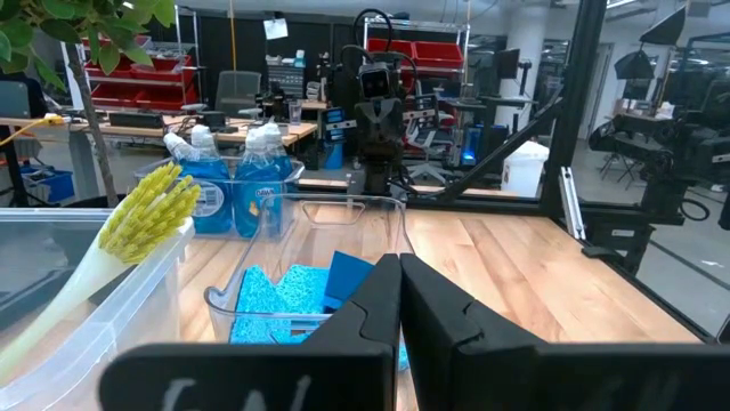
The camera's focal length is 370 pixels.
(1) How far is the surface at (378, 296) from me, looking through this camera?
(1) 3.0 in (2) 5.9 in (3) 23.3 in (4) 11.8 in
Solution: 1
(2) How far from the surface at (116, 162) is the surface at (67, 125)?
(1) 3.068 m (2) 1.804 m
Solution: 2
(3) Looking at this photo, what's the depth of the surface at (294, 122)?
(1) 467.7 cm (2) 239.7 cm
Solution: 2
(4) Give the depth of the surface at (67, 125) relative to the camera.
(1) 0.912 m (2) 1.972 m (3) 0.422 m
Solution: 2
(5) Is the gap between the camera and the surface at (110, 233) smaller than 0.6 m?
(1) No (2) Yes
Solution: 2
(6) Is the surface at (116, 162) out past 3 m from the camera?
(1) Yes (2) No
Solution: 1
